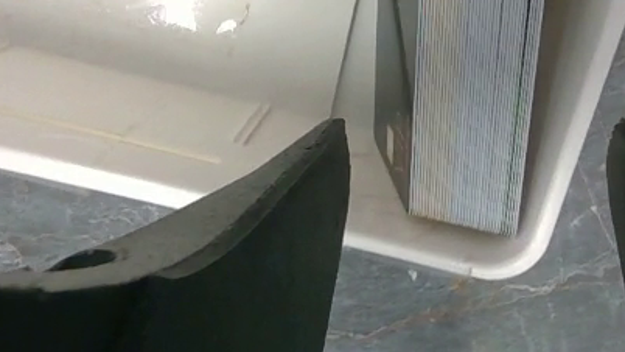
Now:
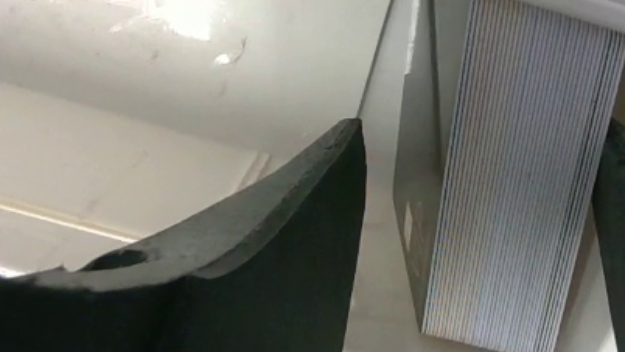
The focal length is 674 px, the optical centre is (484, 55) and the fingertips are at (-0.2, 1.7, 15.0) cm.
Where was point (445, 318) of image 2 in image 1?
[426, 203]
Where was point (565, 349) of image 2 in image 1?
[517, 217]
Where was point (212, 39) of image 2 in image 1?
[221, 7]
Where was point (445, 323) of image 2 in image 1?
[426, 207]
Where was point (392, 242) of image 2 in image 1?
[377, 164]
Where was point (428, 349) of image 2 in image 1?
[413, 227]
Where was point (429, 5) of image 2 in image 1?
out of view
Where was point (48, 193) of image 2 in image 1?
[94, 121]
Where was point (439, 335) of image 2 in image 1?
[422, 216]
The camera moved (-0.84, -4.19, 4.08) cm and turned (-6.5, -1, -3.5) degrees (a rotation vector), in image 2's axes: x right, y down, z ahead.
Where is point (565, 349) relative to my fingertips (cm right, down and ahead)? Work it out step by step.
Match in image 1: (517, 217)
Lens distortion: small
Without the rotation = (517, 217) rotated by (6.5, 1, 3.5) degrees = (521, 140)
Parallax in y = 140 - 349 = -209 px
Pixels from centre = 140 - 55 = 85 px
Depth = (focal length · move down - pixels from centre · move ahead) / parallax = (674 · (-4.19) - 85 · 4.08) / (-209) = (-2824.06 - 346.8) / (-209) = -3170.86 / (-209) = 15.2 cm
Right of the camera = (x - centre x) · depth / focal length = (565 - 484) · 15.2 / 674 = 1.8 cm
Down from the camera = (y - centre y) · depth / focal length = (349 - 55) · 15.2 / 674 = 6.6 cm
From the fingertips = (right, down, depth) - fingertips = (1.8, 6.6, 15.2) - (-0.2, 1.7, 15.0) = (2.0, 4.9, 0.2) cm
Would closing now pinch that exact spot? no
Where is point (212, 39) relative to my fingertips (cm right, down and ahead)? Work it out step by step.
Match in image 1: (221, 7)
Lens distortion: small
Without the rotation = (221, 7) rotated by (6.5, 1, 3.5) degrees = (236, -86)
Parallax in y = -86 - 39 = -125 px
Pixels from centre = -86 - 55 = -141 px
Depth = (focal length · move down - pixels from centre · move ahead) / parallax = (674 · (-4.19) - (-141) · 4.08) / (-125) = (-2824.06 - (-575.28)) / (-125) = -2248.78 / (-125) = 18.0 cm
Right of the camera = (x - centre x) · depth / focal length = (212 - 484) · 18.0 / 674 = -7.3 cm
Down from the camera = (y - centre y) · depth / focal length = (39 - 55) · 18.0 / 674 = -0.4 cm
From the fingertips = (right, down, depth) - fingertips = (-7.3, -0.4, 18.0) - (-0.2, 1.7, 15.0) = (-7.1, -2.1, 3.0) cm
Would closing now pinch that exact spot? no
